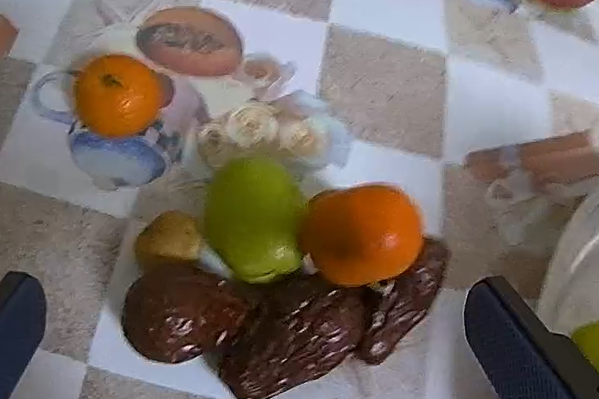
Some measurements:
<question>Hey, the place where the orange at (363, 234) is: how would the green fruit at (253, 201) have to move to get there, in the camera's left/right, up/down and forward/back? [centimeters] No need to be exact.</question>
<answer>3 to the right, 1 down and 2 back</answer>
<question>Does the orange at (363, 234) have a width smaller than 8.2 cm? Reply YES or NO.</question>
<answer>YES.</answer>
